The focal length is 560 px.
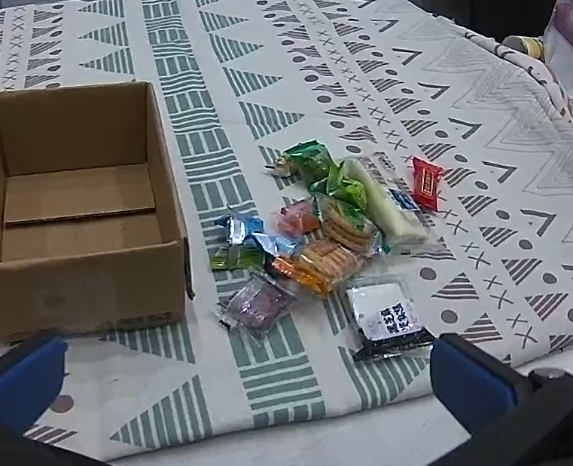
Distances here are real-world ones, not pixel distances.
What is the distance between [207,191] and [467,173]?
0.293 meters

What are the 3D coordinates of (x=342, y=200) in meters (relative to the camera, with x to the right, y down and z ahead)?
(0.052, -0.029, 0.518)

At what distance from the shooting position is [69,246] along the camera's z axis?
1.508 feet

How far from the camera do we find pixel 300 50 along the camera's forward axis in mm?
751

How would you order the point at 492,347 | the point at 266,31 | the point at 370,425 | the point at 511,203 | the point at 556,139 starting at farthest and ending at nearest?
the point at 266,31 > the point at 556,139 > the point at 511,203 > the point at 492,347 > the point at 370,425

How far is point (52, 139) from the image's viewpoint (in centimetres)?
48.7

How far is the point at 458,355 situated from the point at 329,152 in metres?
0.503

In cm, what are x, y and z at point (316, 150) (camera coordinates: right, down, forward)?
(3.1, -8.3, 55.9)

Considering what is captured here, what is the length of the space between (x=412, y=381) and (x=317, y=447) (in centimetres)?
9.4

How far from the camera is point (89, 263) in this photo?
341 mm

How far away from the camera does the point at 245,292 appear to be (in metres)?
0.440

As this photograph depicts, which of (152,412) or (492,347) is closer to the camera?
(152,412)

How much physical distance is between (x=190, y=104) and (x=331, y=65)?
0.704ft

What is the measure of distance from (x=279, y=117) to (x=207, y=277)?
0.825 feet

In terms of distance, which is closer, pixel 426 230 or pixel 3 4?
pixel 426 230

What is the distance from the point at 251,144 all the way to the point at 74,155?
0.191 m

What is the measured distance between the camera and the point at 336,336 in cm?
45.2

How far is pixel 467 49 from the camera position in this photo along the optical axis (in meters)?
0.773

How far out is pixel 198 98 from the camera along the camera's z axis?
0.650 meters

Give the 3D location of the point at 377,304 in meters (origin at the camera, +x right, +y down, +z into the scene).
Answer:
(0.075, 0.058, 0.453)

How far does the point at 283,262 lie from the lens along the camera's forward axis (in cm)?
43.1

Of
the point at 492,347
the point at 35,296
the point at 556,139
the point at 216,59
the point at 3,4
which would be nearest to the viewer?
the point at 35,296

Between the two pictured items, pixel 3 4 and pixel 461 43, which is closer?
pixel 461 43
